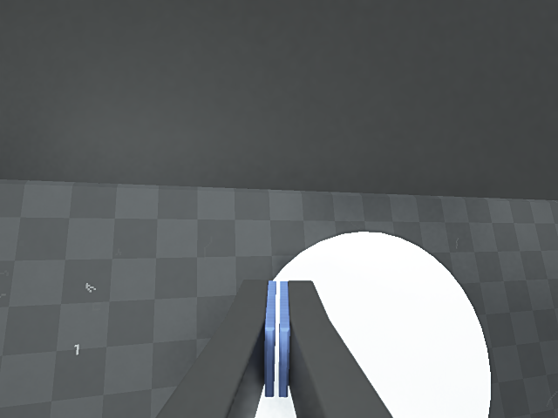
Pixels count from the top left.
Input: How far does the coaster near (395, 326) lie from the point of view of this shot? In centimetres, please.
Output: 13
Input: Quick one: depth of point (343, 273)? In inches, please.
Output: 5
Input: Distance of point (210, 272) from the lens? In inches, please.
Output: 5
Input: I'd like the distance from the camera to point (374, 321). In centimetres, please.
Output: 12
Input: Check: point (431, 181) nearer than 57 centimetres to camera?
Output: nope
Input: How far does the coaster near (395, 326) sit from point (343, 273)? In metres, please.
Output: 0.03
